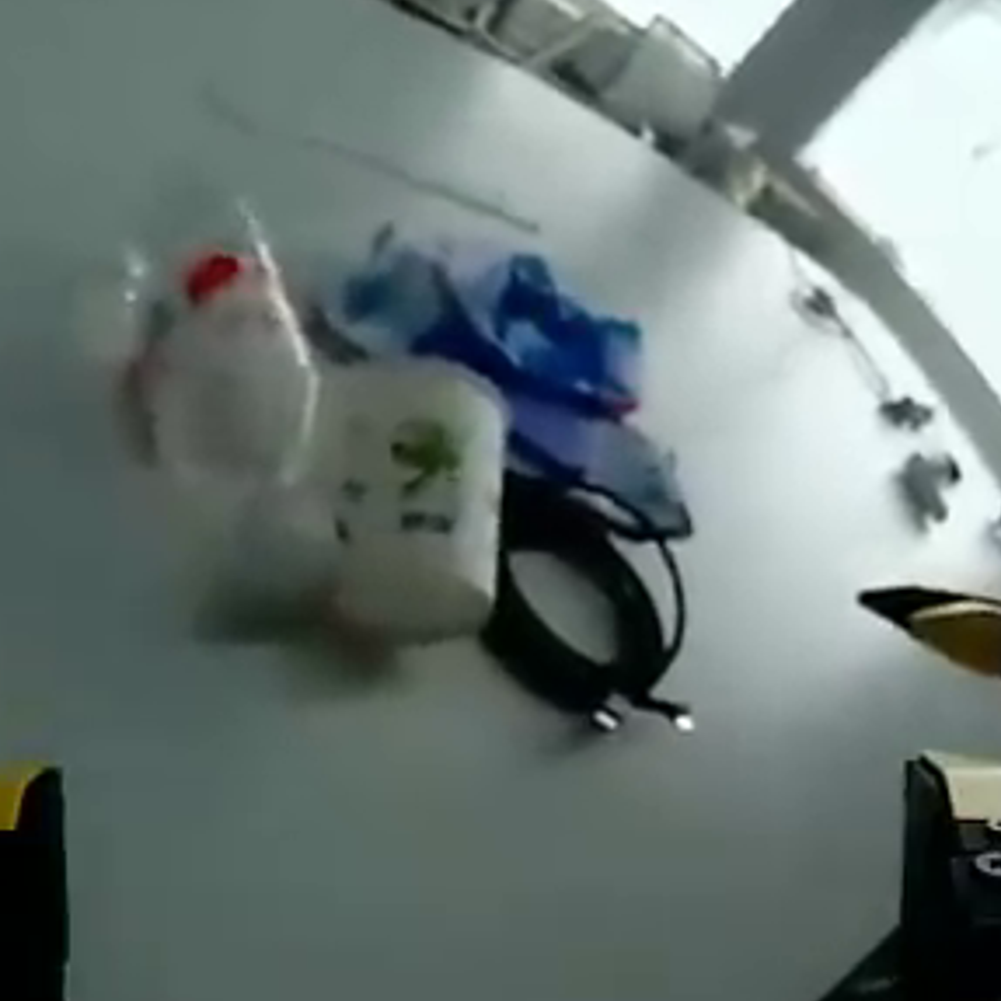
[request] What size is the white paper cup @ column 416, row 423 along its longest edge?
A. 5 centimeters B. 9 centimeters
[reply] B
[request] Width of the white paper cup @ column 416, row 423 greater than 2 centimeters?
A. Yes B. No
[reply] A
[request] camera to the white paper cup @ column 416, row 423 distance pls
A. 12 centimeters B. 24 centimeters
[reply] B
